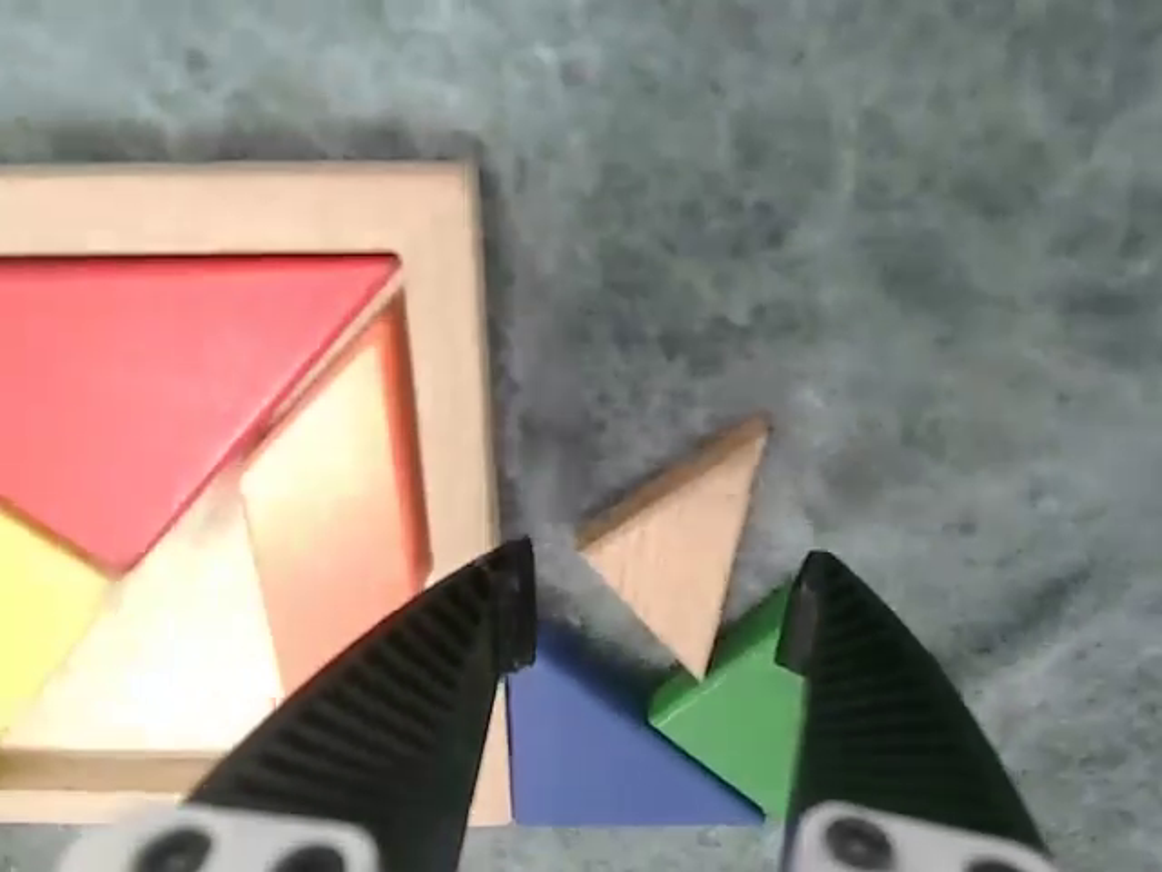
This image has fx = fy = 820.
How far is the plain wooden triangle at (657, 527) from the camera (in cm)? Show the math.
Real span ≈ 2.2 cm
Edges: (599, 512), (737, 548)
Span in pixels = √((737 − 599)² + (548 − 512)²) = 143 px
Distance = focal length × real span / span in pixels = 820 × 2.2 / 143 = 12.6 cm
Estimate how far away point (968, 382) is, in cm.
12.0
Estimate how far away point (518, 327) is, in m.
0.119
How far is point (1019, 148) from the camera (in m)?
0.104
